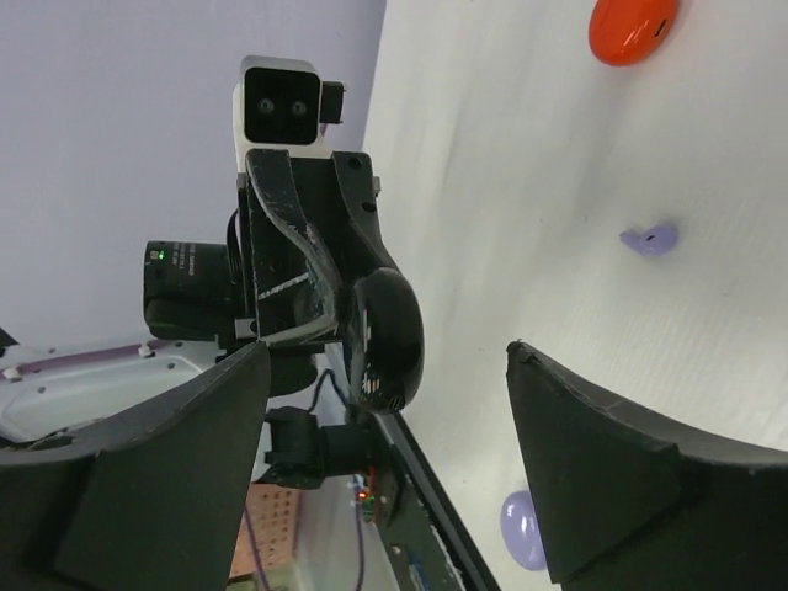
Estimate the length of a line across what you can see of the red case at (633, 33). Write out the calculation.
Physical span ≈ 4.4 cm
Edges: (587, 33), (670, 33)
Apparent span = 670 − 587 = 83 px
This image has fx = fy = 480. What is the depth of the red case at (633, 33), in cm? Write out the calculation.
Distance = focal length × physical span / apparent span = 480 × 4.4 / 83 = 25.4 cm
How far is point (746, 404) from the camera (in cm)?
20.8
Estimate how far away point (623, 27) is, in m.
0.25
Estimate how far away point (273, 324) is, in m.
0.23
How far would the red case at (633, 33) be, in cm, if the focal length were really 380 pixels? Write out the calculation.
Distance = focal length × physical span / apparent span = 380 × 4.4 / 83 = 20.1 cm
